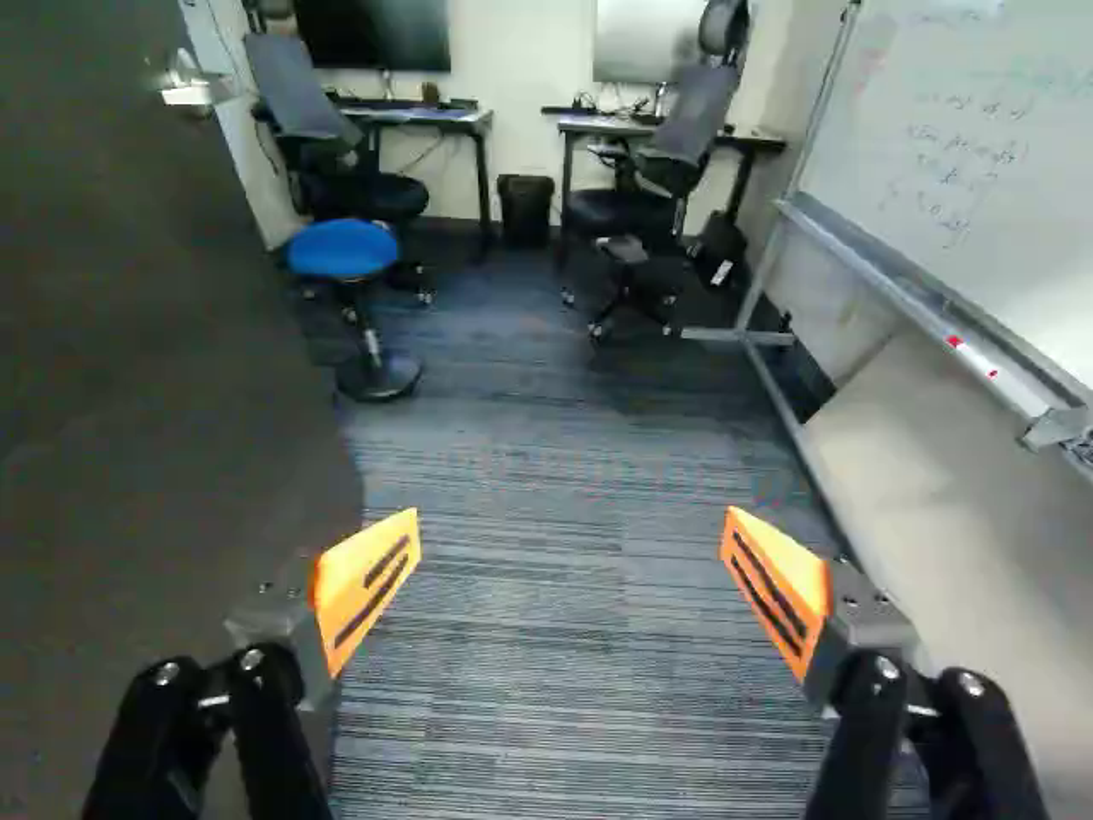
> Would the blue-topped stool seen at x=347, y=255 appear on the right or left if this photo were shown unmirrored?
left
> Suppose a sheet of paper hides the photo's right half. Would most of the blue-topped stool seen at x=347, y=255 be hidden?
no
